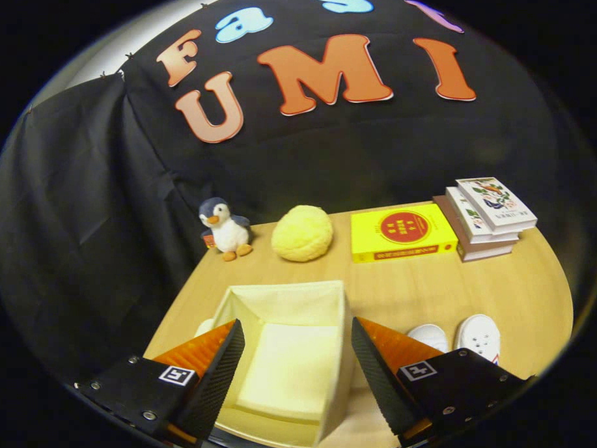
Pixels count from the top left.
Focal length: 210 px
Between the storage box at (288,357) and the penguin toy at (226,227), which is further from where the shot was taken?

penguin toy

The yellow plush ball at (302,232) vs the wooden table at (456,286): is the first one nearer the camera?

No

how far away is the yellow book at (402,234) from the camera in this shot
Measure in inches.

18.8

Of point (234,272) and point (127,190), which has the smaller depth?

point (234,272)

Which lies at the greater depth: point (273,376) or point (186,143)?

point (186,143)

